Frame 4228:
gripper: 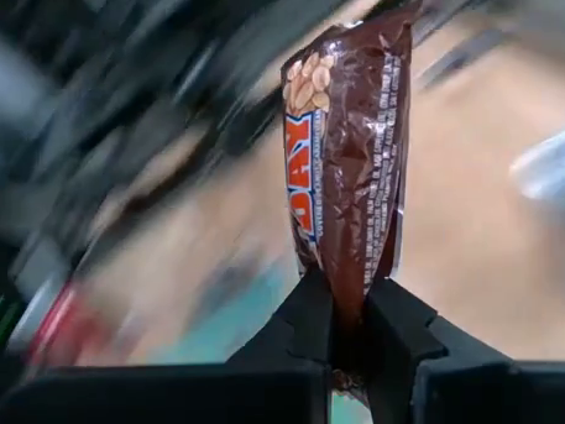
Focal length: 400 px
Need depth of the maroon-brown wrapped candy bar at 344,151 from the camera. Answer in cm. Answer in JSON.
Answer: {"result_cm": 8.8}
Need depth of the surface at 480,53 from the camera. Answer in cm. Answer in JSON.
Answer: {"result_cm": 45.9}
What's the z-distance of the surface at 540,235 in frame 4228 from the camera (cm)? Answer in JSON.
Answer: {"result_cm": 30.6}
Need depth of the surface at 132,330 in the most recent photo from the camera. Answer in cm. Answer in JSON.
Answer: {"result_cm": 55.1}
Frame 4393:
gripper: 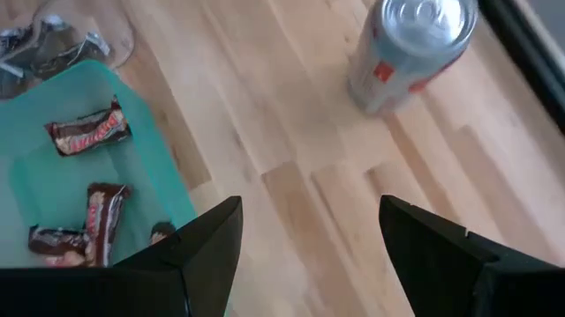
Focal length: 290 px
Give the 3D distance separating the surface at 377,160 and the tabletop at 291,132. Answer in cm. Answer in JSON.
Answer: {"result_cm": 8.9}
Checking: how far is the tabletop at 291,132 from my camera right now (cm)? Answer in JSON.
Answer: {"result_cm": 28.9}
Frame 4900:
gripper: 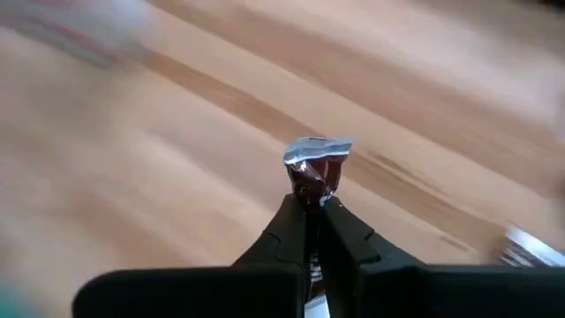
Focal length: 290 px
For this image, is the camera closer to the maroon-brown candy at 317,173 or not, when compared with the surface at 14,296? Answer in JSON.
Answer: {"result": true}
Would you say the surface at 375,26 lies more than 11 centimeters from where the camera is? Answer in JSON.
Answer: {"result": true}
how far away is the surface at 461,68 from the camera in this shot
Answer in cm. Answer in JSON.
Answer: {"result_cm": 17.1}
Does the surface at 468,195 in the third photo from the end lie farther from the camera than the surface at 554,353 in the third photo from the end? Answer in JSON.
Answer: {"result": true}
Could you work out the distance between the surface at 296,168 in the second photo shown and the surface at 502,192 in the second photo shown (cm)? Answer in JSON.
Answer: {"result_cm": 19.7}
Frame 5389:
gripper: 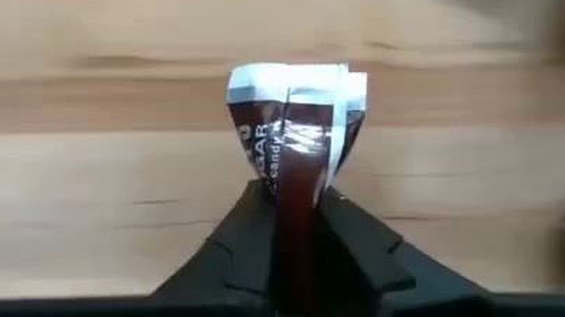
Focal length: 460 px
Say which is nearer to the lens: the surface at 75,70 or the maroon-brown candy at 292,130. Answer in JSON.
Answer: {"result": "maroon-brown candy at 292,130"}
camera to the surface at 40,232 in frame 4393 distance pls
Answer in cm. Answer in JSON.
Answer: {"result_cm": 26.3}
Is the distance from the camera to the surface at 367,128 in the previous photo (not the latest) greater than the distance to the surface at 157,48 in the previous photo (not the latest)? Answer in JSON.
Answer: {"result": false}
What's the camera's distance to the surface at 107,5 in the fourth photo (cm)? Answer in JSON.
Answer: {"result_cm": 12.8}
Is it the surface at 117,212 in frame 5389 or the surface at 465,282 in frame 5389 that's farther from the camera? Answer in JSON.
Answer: {"result": "surface at 117,212 in frame 5389"}
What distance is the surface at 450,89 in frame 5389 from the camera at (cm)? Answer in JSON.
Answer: {"result_cm": 12.6}
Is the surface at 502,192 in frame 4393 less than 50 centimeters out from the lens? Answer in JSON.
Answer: {"result": true}
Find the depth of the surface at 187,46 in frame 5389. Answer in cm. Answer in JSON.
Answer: {"result_cm": 12.8}
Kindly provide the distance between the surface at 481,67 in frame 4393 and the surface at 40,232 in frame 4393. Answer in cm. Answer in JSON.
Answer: {"result_cm": 45.3}
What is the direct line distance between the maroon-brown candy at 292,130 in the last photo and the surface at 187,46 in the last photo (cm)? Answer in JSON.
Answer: {"result_cm": 5.3}
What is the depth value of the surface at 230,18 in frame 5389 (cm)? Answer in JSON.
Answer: {"result_cm": 12.6}
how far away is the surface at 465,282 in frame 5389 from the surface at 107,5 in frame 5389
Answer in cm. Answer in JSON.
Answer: {"result_cm": 11.5}
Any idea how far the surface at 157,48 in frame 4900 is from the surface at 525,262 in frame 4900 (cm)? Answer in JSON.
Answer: {"result_cm": 27.7}
